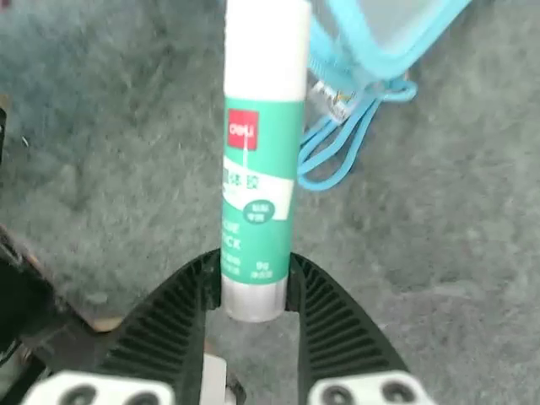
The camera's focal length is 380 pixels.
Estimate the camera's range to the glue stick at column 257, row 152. Looks like 10.2cm.
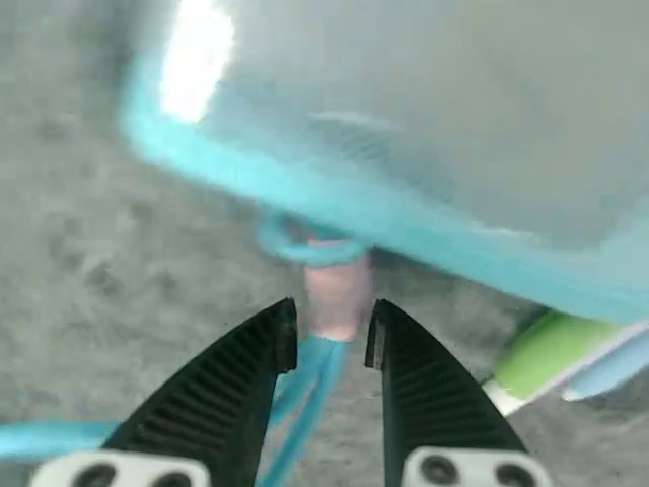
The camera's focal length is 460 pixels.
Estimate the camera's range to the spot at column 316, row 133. Looks like 10.5cm.
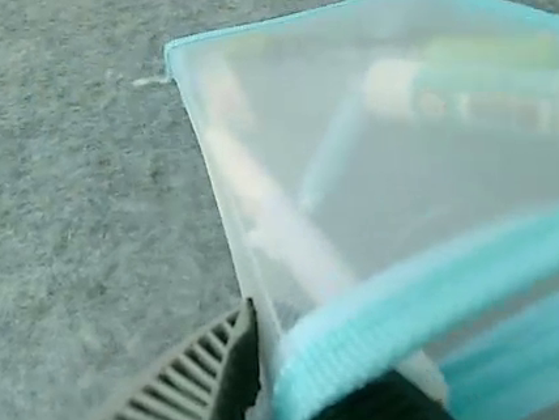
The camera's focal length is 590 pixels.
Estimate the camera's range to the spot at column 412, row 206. Looks like 18.3cm.
